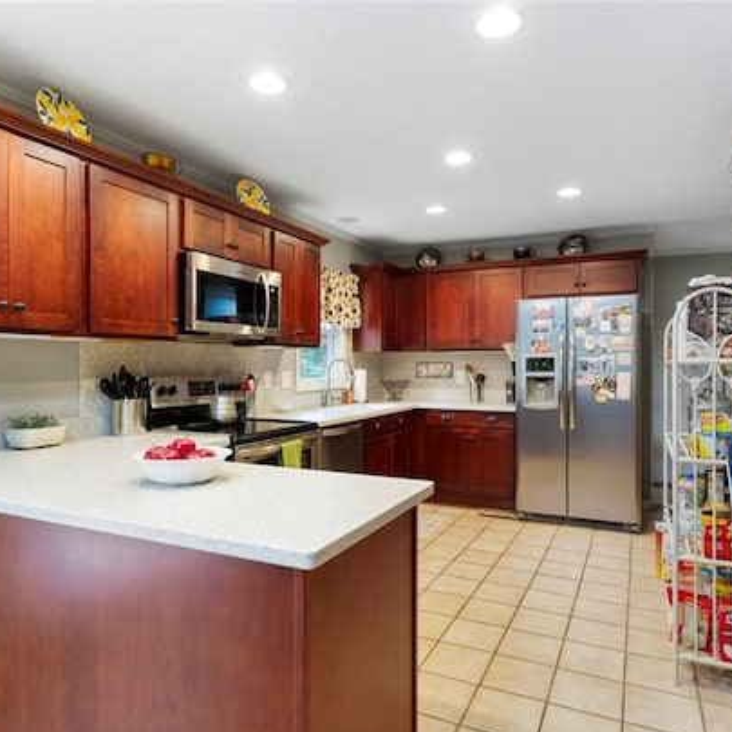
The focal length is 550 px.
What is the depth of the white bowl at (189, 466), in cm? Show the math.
Opposite edges: (137, 463), (230, 452)
Real size ≈ 27.6 cm
Size in the image = √((230 - 137)² + (463 - 452)²) = 94 px
Distance from the camera = focal length × real size / size in the image = 550 × 27.6 / 94 = 161.5 cm
